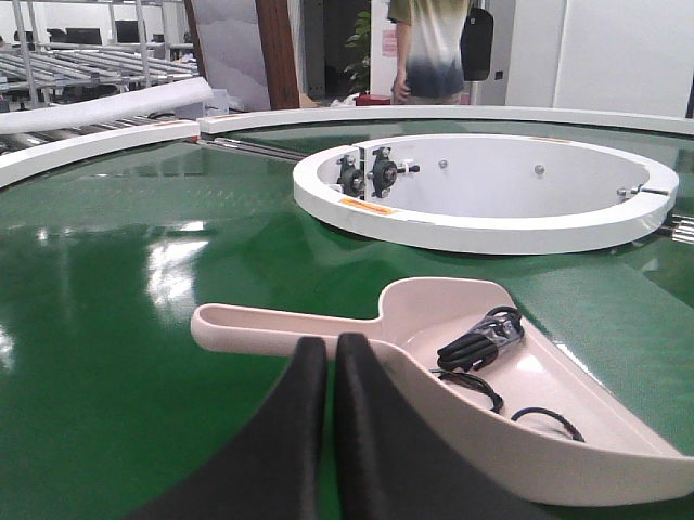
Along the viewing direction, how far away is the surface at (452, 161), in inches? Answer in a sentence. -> The surface at (452, 161) has a depth from the camera of 45.9 in.
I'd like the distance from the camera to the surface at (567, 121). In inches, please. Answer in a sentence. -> Along the camera's viewing axis, the surface at (567, 121) is 61.8 in out.
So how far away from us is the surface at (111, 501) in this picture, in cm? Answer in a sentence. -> The surface at (111, 501) lies at roughly 30.3 cm from the camera.
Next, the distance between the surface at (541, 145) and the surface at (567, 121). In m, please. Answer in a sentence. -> A straight line from the surface at (541, 145) to the surface at (567, 121) would be 0.557 m long.
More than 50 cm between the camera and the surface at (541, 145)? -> Yes
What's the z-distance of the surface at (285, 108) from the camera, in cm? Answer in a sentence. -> In this image, the depth of the surface at (285, 108) is roughly 202.9 cm.
